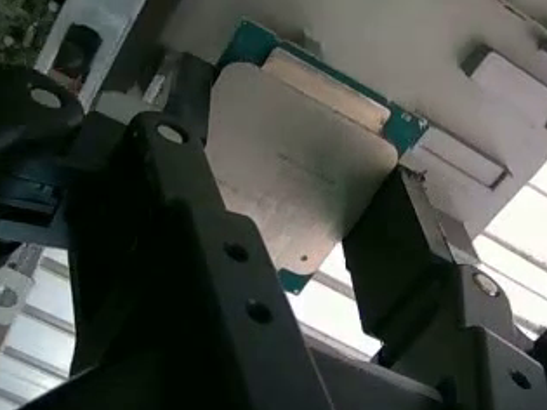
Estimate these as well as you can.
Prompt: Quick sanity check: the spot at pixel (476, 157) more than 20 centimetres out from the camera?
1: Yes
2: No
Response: 1

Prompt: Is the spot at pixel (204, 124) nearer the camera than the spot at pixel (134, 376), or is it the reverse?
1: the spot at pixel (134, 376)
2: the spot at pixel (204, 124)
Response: 1

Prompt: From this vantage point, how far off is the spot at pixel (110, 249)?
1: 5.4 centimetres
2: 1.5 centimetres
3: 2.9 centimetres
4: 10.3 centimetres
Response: 4

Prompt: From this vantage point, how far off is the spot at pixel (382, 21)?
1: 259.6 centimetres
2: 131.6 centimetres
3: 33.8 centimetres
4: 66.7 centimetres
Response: 3

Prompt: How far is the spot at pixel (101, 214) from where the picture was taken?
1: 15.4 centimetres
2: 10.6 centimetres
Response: 2

